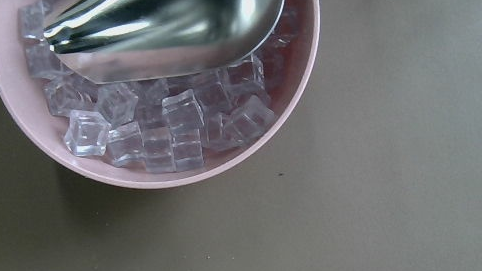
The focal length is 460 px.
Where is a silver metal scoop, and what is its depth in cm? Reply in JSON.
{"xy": [161, 8], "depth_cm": 25.8}
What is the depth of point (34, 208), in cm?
36.4
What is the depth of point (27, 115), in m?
0.282
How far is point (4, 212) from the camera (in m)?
0.366
